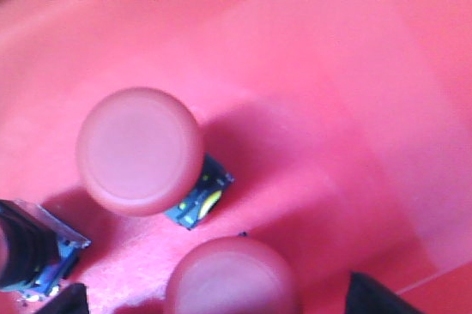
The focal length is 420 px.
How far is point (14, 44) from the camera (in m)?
0.217
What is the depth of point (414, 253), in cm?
18.2
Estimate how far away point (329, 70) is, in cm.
19.7
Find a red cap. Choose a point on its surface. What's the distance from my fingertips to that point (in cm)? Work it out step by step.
Where the fingertips would meet: pixel (222, 310), depth ≈ 11.7 cm
Red cap: pixel (232, 313), depth ≈ 11.3 cm
Forward = object depth - fingertip depth = 11.3 - 11.7 = -0.4 cm
Right of the fingertips ≈ 0.3 cm
Down from the fingertips ≈ 0.0 cm
Distance = √(forward² + right² + down²) = √((-0.4)² + 0.3² + 0.0²) = 0.5 cm
